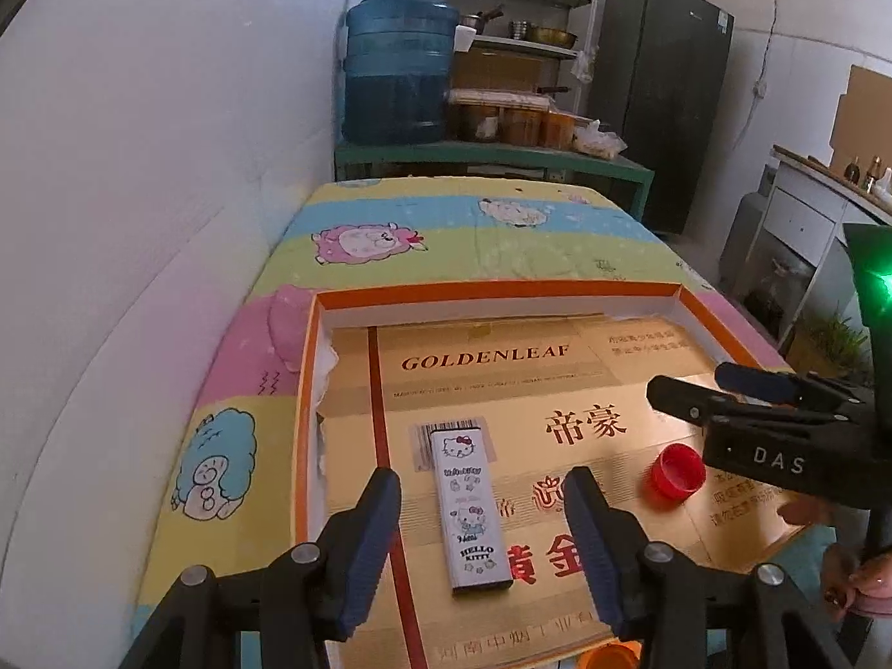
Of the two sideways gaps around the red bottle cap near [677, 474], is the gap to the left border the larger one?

Yes

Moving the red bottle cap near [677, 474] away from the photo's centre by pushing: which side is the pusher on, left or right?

Left

